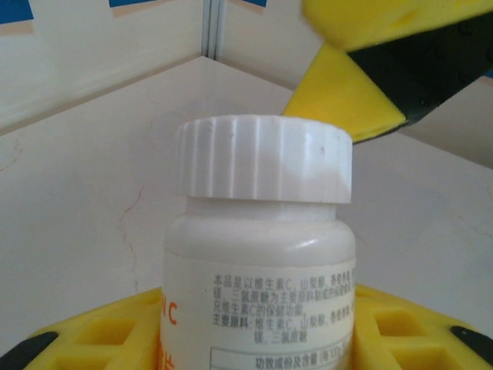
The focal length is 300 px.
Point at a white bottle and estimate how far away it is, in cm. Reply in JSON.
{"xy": [259, 281], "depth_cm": 5.1}
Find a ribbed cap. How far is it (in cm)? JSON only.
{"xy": [233, 157], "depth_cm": 5.3}
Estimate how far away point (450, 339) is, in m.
0.06
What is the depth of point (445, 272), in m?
0.35
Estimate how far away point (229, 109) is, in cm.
55.4
